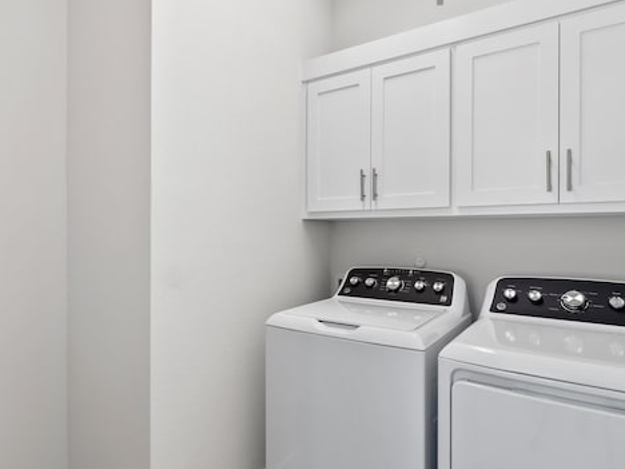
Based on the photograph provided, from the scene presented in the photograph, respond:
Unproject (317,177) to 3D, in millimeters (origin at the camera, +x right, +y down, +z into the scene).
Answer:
(24, -298, 2014)

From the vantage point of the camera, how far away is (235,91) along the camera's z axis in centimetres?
166

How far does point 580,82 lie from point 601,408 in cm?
109

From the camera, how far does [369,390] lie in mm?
1346

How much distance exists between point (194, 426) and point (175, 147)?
105 centimetres

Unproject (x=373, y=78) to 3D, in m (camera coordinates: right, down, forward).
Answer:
(0.29, -0.74, 1.84)

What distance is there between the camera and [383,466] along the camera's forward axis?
1316 mm

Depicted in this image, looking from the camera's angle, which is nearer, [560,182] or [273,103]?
[560,182]

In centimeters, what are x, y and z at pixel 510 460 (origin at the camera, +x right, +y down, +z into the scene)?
(57, 65, 110)

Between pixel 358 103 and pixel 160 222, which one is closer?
pixel 160 222

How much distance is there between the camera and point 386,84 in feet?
5.92

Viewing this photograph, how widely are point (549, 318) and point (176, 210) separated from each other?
4.84ft

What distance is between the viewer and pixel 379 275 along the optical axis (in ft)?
6.36

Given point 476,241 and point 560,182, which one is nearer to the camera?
point 560,182

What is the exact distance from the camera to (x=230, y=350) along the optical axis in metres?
1.64

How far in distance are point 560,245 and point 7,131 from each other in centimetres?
229

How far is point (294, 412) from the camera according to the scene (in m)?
1.52

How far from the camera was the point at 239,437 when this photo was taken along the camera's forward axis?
168cm

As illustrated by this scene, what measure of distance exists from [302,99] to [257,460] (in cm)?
177

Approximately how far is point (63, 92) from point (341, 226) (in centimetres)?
149

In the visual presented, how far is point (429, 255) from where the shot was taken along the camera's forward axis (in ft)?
6.56
